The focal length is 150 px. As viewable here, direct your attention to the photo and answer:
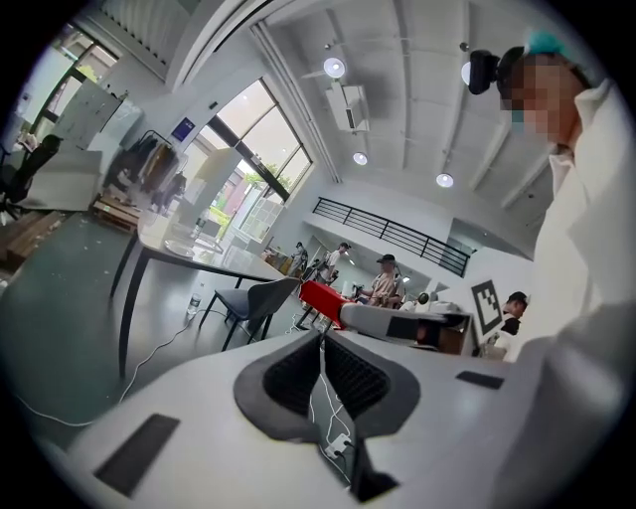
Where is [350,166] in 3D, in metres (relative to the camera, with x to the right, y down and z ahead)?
(1.401, -4.164, 6.367)

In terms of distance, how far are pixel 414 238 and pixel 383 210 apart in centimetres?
156.8

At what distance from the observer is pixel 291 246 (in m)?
6.196

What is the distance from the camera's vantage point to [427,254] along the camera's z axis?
4318mm

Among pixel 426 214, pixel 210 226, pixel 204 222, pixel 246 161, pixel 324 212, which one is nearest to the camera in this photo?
pixel 204 222

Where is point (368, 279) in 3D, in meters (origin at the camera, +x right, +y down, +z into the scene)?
(2.324, 1.213, 7.046)

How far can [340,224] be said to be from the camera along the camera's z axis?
556.0 centimetres

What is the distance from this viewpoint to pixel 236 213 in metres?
4.515

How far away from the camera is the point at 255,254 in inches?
141.71

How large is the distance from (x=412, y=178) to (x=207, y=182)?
675.9 centimetres

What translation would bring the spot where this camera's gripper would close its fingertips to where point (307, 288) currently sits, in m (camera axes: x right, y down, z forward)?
(-0.193, 0.434, 2.005)

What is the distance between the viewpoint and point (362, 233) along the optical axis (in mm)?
5185

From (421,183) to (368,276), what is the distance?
478.3cm

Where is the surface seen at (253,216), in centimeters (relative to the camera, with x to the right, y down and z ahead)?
(-189.5, -110.7, 399.1)

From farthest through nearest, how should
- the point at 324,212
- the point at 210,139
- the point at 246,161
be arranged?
the point at 324,212 → the point at 246,161 → the point at 210,139

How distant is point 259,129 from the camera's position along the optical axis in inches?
132.86

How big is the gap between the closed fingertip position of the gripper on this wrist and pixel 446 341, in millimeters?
128

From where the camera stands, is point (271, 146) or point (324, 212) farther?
point (324, 212)

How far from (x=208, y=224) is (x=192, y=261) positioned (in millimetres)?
2049

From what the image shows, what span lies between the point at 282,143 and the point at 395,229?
15.835 ft

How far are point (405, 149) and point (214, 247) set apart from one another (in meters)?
6.314

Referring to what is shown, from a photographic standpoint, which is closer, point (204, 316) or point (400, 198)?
point (204, 316)

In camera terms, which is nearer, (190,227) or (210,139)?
(190,227)

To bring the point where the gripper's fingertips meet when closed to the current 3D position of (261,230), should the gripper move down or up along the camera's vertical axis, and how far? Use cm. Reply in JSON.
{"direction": "up", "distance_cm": 72.6}

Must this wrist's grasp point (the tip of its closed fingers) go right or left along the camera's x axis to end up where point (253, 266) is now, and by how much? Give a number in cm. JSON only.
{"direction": "left", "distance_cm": 53.4}

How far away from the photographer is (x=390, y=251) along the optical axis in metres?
4.710

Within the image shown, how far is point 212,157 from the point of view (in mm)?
2110
